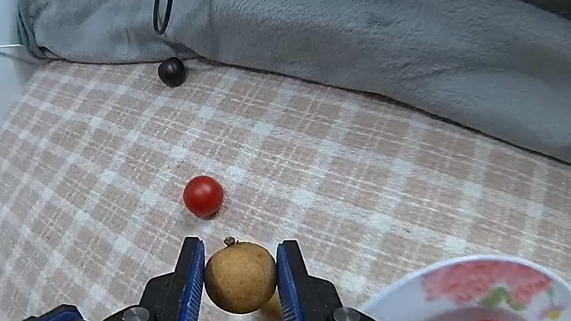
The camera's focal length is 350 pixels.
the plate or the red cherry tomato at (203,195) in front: plate
